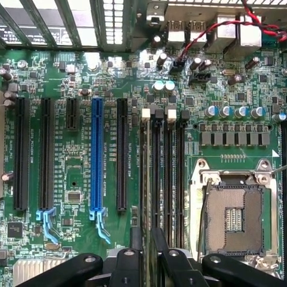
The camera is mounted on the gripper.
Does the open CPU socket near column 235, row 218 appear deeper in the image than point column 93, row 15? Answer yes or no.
yes

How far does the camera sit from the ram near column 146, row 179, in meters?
about 0.198 m

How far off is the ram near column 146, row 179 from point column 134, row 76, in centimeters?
about 8.9 cm

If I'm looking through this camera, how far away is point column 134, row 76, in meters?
about 0.204 m

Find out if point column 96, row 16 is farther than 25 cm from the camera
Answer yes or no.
no

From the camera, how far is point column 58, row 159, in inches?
about 7.6 in

